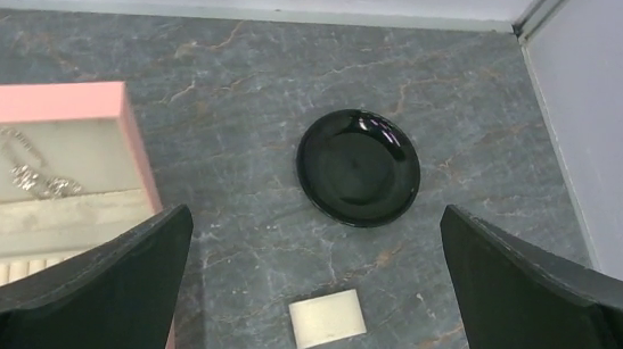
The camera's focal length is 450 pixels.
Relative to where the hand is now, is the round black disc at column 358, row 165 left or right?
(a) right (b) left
a

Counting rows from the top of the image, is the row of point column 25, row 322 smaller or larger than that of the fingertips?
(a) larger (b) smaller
a

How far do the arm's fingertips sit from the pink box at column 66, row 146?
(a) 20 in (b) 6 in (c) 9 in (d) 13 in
c

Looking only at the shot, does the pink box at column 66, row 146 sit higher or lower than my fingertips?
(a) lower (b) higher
b

